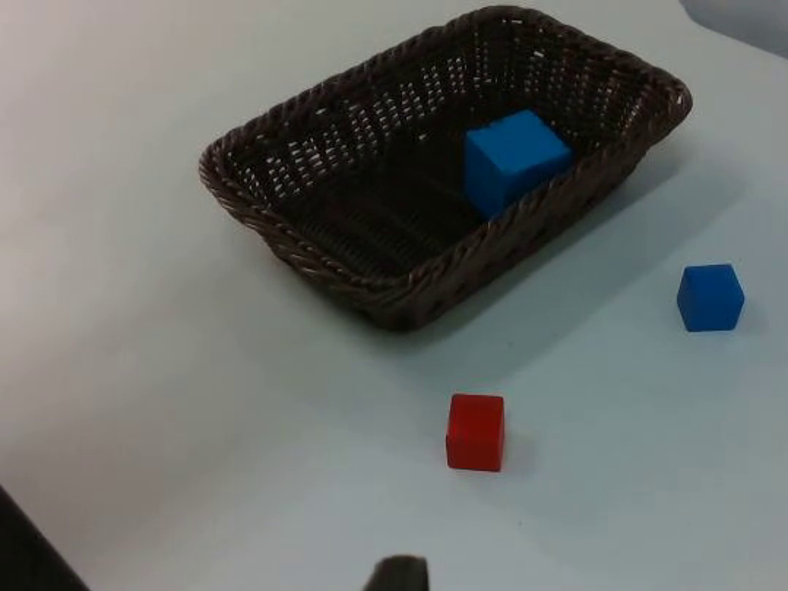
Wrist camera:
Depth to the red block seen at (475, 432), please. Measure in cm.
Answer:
I'd estimate 46.1 centimeters.
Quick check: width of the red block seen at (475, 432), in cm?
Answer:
Around 3.0 centimeters across.
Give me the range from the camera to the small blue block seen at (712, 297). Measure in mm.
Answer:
The small blue block seen at (712, 297) sits about 528 millimeters away.
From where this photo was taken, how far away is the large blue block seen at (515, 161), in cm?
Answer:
55.5 centimeters or so.
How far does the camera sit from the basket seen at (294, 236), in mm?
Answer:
509 millimeters or so.
